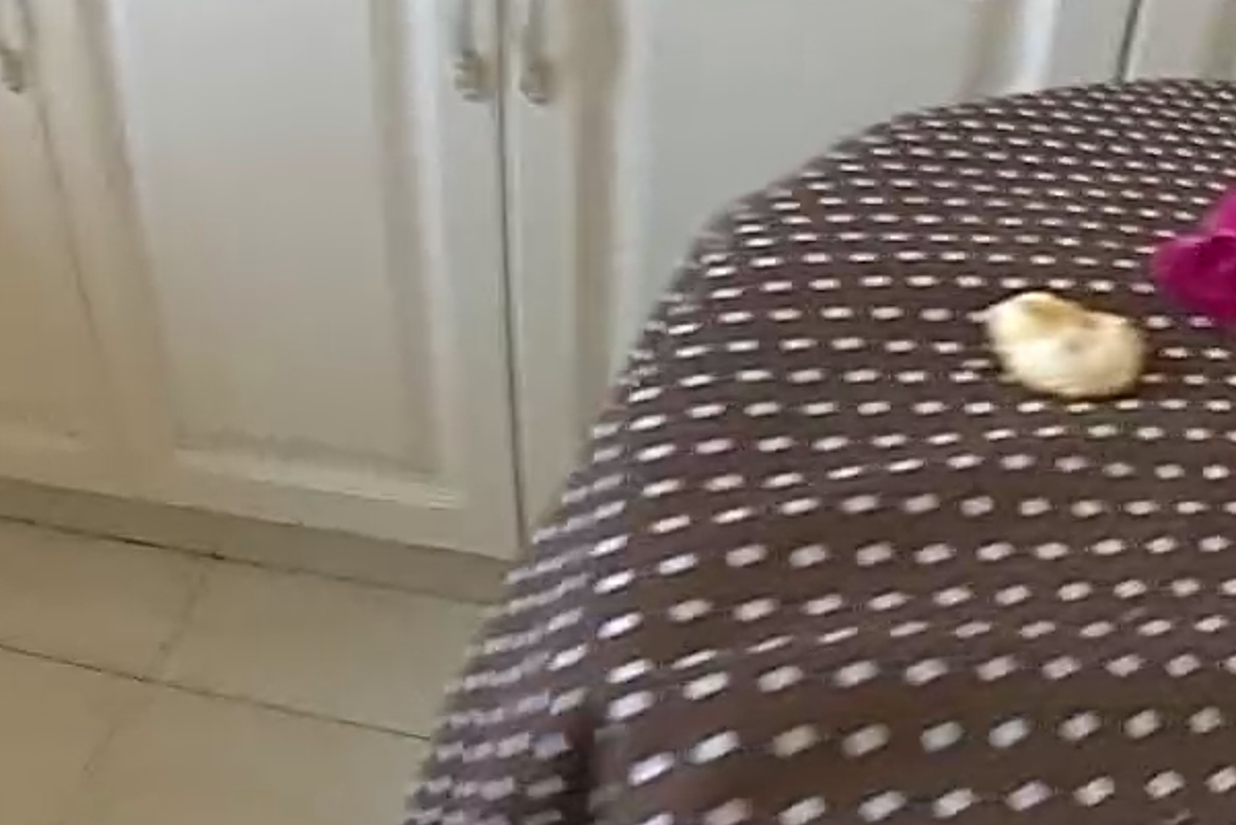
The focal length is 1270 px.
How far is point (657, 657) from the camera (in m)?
0.215
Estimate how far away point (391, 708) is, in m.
1.096
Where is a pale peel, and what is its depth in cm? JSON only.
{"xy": [1062, 348], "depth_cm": 27.9}
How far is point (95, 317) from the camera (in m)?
1.000
